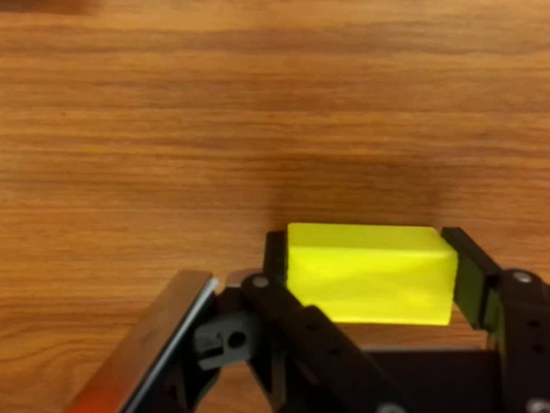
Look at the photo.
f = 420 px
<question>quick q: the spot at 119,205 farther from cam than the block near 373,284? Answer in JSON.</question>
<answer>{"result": true}</answer>
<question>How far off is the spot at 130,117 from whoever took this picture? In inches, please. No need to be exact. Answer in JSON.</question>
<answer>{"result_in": 6}</answer>
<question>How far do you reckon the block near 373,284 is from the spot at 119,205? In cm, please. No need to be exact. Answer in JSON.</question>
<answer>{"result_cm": 11}</answer>
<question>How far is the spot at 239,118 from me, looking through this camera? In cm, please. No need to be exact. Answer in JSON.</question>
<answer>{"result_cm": 16}</answer>
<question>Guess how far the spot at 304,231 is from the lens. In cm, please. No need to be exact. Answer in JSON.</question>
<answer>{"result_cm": 16}</answer>
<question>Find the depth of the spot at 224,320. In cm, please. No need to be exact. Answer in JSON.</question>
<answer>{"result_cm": 11}</answer>
